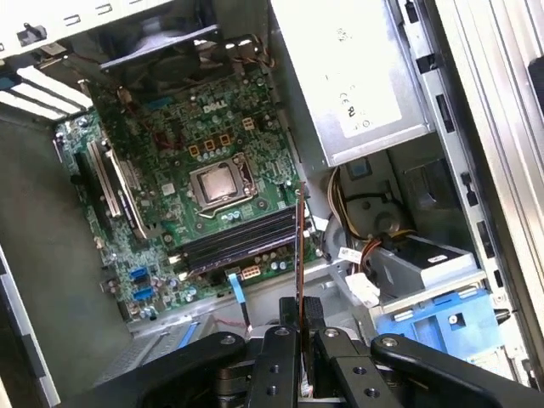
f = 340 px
range to the surface at (x=261, y=27):
29.6 cm
range to the surface at (x=155, y=110):
37.8 cm
range to the surface at (x=51, y=265):
30.5 cm
range to the surface at (x=88, y=184):
37.7 cm
range to the surface at (x=507, y=217):
22.6 cm
range to the surface at (x=295, y=308):
15.1 cm
